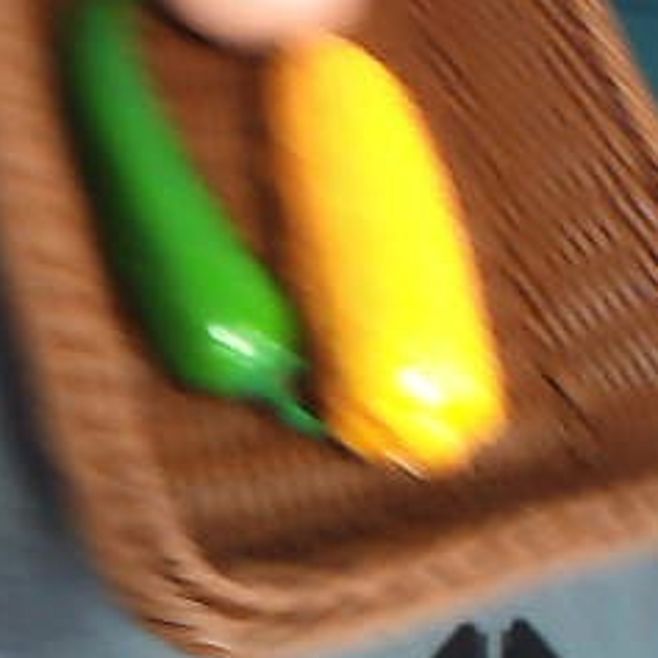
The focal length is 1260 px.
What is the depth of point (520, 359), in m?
0.381
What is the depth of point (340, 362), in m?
0.310
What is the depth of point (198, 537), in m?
0.309
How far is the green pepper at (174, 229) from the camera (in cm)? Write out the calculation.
Actual size ≈ 11.8 cm
Endpoints: (72, 8), (255, 403)
Size in pixels = √((255 - 72)² + (403 - 8)²) = 435 px
Distance = focal length × actual size / size in pixels = 1260 × 11.8 / 435 = 34.2 cm
